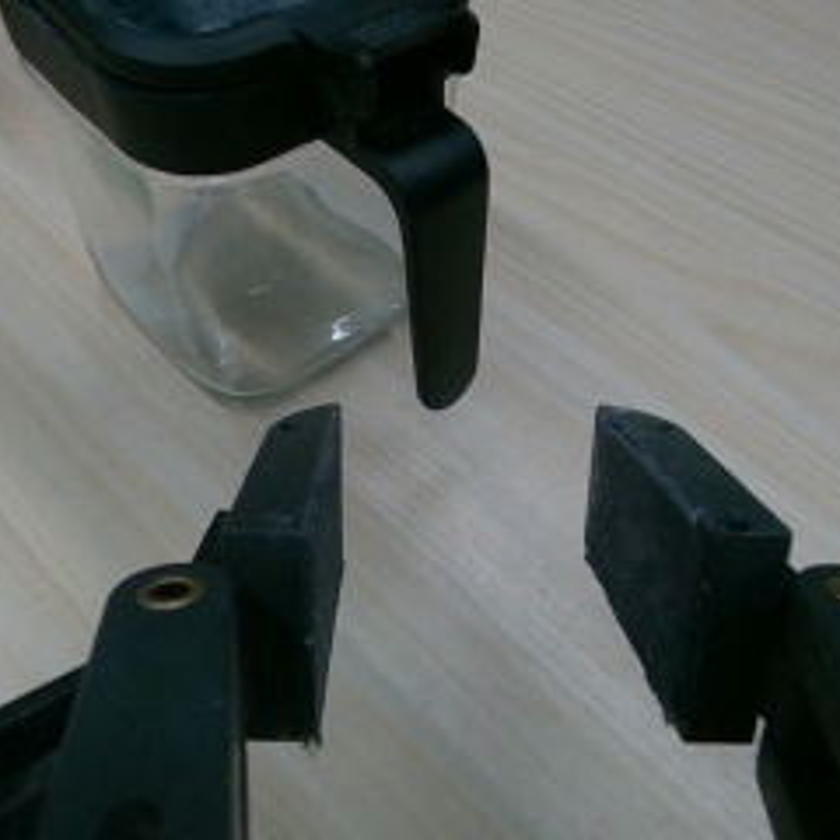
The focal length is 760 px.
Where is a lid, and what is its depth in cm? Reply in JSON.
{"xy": [215, 82], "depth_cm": 11.2}
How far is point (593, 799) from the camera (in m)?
0.14
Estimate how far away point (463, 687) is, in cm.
14.7
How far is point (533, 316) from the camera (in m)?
0.20
